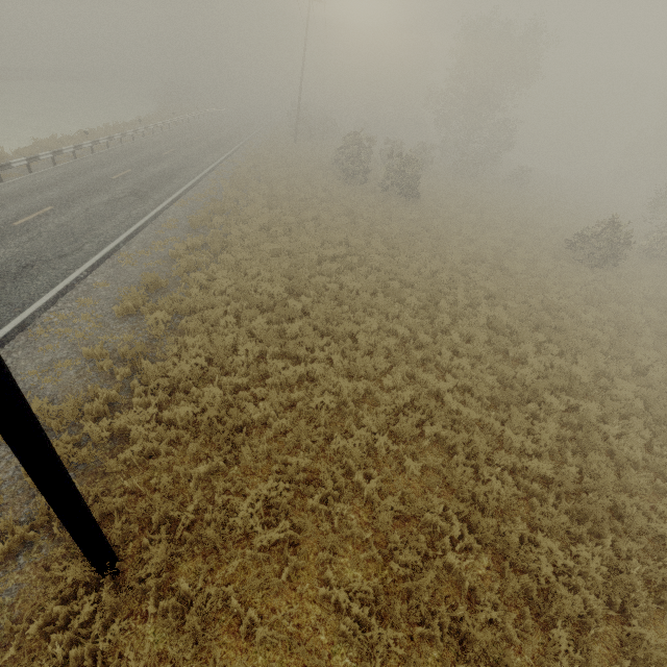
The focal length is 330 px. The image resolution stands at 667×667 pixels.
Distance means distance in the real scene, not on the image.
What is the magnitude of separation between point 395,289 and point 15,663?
12.8m

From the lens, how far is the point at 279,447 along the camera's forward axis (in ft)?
24.1

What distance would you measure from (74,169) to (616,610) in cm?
2738

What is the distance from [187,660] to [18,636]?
85.4 inches

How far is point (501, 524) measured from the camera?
635 centimetres

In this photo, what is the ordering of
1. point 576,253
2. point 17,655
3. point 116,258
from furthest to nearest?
point 576,253 → point 116,258 → point 17,655

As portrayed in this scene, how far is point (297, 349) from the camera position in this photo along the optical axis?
9445mm

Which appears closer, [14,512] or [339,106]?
[14,512]

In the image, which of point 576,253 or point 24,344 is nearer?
point 24,344

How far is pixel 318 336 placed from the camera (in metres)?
10.2

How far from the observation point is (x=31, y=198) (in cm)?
1473

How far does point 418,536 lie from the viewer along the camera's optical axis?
19.8 ft

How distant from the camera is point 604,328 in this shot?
13.2m

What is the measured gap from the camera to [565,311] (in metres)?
14.2

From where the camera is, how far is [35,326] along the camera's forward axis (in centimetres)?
885

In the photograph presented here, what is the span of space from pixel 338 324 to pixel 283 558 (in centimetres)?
696

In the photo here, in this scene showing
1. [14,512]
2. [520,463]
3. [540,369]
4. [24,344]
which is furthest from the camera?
[540,369]

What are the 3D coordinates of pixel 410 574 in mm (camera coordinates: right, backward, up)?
(1326, -5773, -4177)

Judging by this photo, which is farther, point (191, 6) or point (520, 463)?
point (191, 6)
